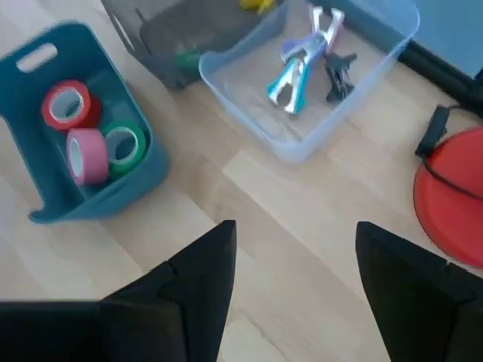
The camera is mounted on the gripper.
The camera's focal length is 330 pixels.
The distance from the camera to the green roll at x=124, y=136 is 0.392 m.
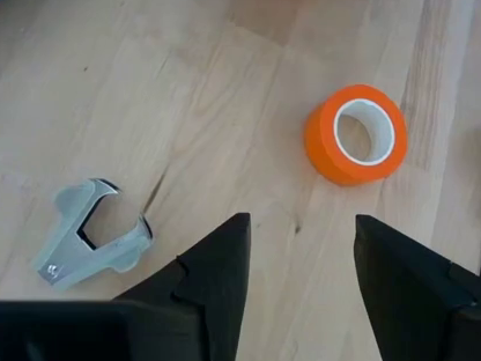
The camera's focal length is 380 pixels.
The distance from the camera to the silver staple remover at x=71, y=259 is 0.178 m.
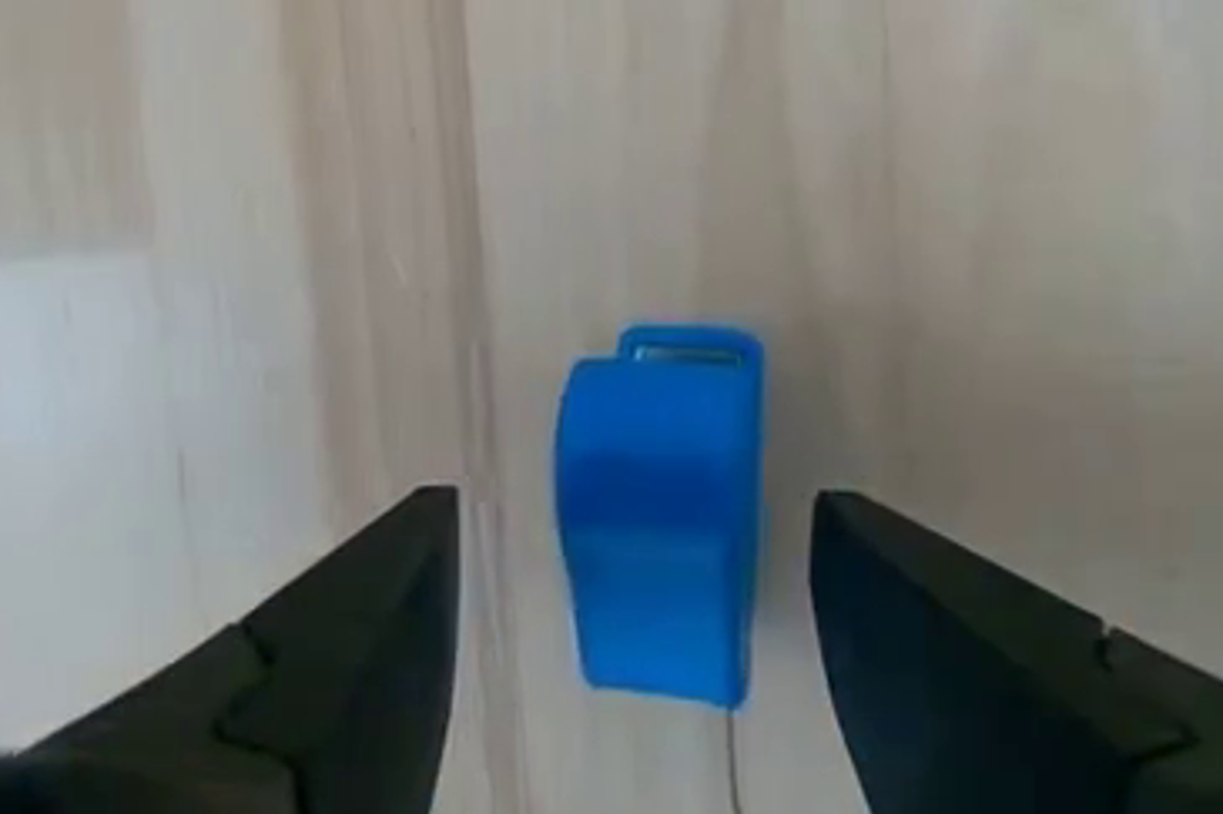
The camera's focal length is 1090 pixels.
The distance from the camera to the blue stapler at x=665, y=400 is 0.107 m.
